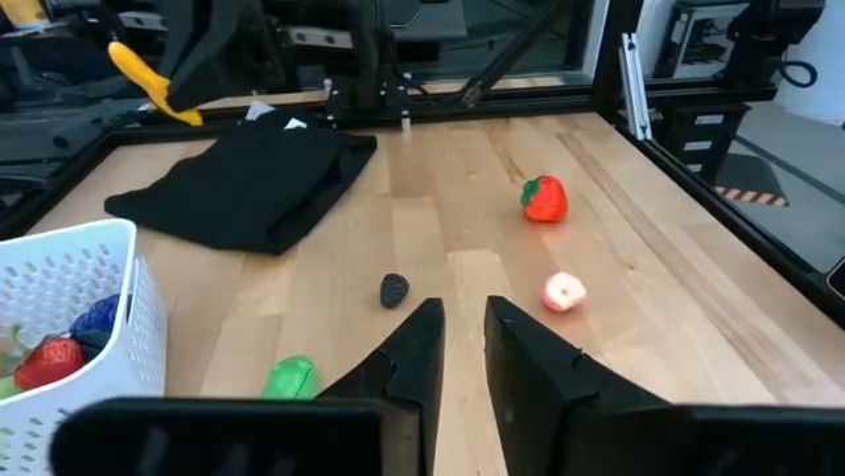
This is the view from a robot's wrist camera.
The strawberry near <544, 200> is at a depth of 41.2 cm.
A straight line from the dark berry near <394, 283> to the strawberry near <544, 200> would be 17.2 cm long.
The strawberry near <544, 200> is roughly 4.3 cm across.
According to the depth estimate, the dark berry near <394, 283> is 34.3 cm from the camera.
